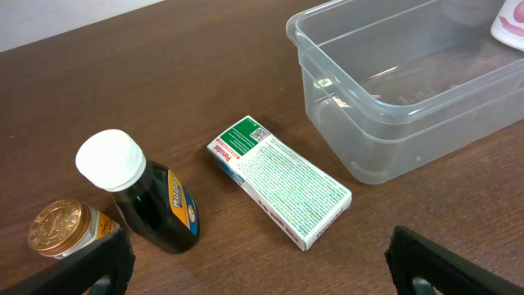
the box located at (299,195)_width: 51 mm
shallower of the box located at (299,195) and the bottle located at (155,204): the bottle
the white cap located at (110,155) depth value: 138 mm
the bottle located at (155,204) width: 40 mm
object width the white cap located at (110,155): 35 mm
